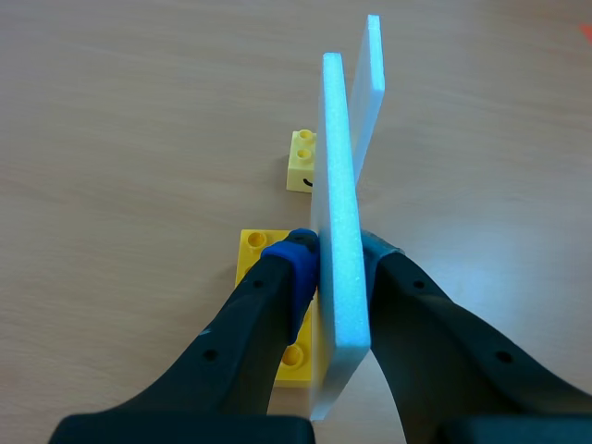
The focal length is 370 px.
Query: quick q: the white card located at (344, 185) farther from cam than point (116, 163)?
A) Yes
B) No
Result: B)
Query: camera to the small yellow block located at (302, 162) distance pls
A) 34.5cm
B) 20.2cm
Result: B)
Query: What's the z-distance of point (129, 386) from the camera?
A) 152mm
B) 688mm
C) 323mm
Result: A)
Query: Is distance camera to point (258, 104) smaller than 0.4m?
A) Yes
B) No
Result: A)
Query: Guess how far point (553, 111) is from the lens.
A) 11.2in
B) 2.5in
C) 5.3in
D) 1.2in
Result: A)
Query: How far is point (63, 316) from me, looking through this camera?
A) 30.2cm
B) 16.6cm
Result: B)
